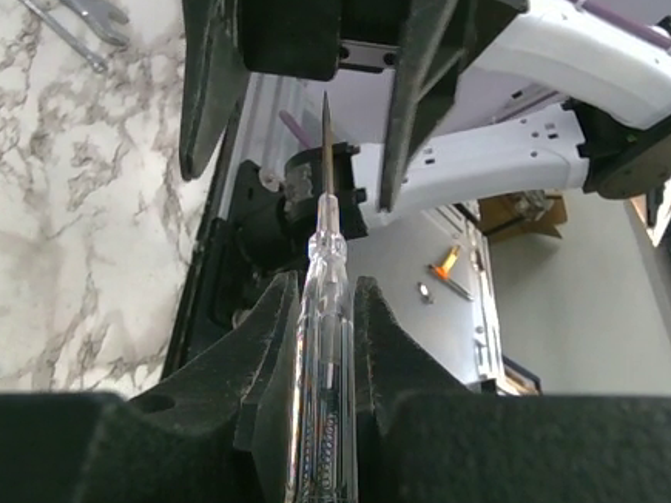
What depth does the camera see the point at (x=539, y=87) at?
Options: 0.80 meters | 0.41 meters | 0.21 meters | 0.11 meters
0.80 meters

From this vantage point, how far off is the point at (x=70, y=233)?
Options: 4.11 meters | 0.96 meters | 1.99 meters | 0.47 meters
0.47 meters

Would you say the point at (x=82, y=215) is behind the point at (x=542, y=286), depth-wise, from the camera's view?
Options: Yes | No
No

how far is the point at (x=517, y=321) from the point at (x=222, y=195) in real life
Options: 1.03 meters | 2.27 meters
2.27 meters

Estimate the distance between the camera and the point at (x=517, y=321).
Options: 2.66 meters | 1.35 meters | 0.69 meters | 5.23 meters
2.66 meters

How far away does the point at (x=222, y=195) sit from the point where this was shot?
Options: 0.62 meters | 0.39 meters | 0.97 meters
0.62 meters

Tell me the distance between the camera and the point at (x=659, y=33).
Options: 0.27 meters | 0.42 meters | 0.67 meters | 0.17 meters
0.42 meters

